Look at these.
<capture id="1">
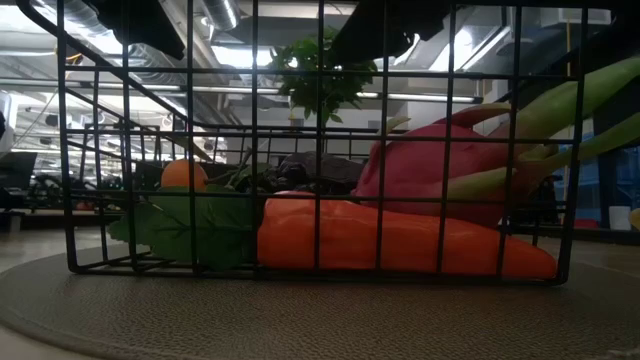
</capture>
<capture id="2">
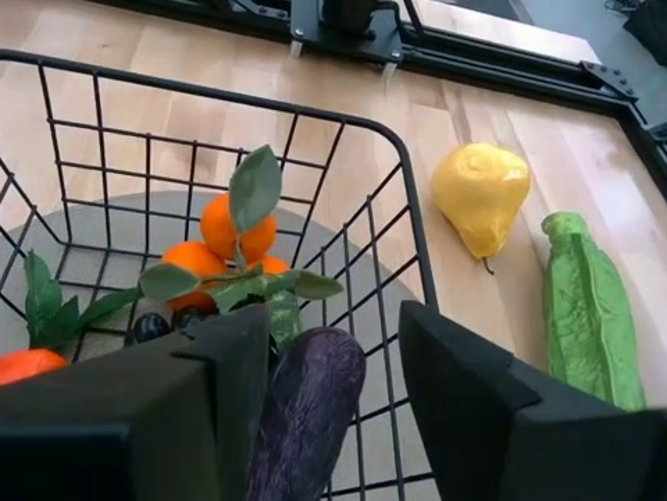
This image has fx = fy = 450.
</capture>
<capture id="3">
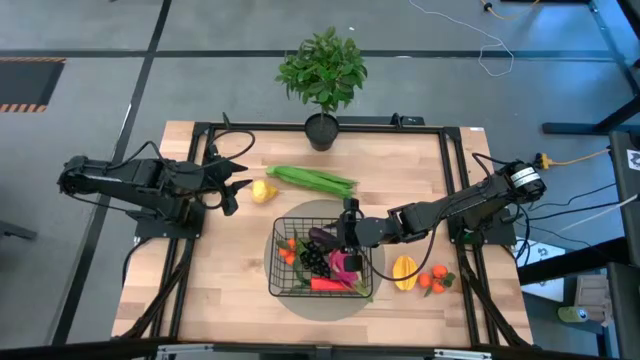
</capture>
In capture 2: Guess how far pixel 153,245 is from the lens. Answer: 307 millimeters
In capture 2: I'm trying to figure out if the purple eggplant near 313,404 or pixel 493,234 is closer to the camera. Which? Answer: The purple eggplant near 313,404
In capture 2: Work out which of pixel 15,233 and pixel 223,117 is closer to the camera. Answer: Pixel 15,233
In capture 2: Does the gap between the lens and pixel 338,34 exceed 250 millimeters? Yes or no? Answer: Yes
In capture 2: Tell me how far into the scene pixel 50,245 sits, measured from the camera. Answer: 283 millimeters
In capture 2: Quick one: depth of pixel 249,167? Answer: 233 millimeters
